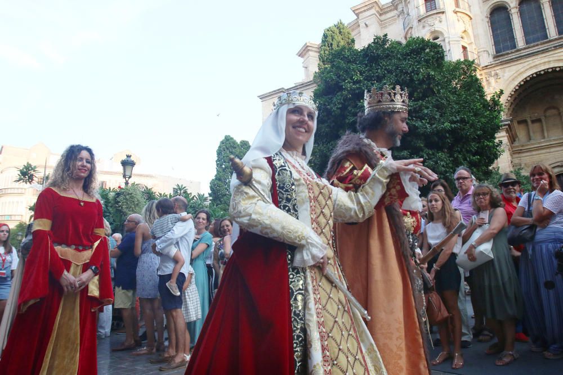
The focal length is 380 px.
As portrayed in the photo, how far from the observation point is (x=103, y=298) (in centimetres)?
320

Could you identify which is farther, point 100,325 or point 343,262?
point 100,325

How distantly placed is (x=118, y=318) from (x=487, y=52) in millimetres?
26980

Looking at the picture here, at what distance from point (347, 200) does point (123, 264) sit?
4.69 m

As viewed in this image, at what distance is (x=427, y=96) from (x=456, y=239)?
12.0 meters

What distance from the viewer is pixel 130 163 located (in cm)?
1027

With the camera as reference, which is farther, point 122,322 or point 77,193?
point 122,322

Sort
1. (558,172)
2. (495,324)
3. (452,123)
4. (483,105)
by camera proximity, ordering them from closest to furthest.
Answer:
(495,324)
(452,123)
(483,105)
(558,172)

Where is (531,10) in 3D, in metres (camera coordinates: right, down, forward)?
(16.71, -11.83, 25.50)

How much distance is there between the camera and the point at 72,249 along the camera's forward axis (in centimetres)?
305

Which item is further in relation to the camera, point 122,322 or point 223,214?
point 223,214

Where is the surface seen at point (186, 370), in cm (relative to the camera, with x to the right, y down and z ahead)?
(-48, 92, 192)

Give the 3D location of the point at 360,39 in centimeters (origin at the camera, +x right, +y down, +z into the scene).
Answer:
(732, -1380, 3553)

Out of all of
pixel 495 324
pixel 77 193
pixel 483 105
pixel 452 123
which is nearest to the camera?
pixel 77 193

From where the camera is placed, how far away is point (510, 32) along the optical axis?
2572cm

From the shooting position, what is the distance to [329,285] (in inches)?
78.6

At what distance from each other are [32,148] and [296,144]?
7908 cm

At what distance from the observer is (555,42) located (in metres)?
23.0

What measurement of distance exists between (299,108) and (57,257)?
2.13 metres

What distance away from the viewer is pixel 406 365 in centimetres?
232

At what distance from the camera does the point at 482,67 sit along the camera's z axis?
24.7m

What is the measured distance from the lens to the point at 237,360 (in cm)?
172

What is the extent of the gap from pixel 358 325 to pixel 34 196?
221 feet
